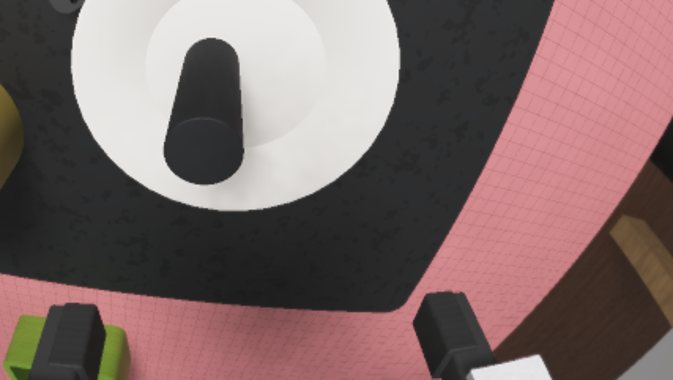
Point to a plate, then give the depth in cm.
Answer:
(278,32), 21.1 cm

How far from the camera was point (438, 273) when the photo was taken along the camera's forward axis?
1.196 ft

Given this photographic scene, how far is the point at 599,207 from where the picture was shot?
361 mm

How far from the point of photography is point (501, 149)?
0.29 metres

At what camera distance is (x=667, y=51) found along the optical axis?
0.27 metres

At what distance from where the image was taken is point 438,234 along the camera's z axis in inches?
13.09

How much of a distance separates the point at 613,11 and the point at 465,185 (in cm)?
16.3

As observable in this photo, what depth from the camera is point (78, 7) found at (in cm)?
17.6

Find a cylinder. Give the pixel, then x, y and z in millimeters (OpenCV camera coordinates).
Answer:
(207, 115), at (-42, -25, 140)

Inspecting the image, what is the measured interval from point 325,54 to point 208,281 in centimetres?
19.2

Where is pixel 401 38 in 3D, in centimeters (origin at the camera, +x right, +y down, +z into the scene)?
(3.8, -8.1, 23.1)

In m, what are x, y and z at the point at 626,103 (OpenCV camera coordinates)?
(0.232, -0.063, 0.294)

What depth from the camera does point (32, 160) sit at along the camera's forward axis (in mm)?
225

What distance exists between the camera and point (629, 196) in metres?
1.86
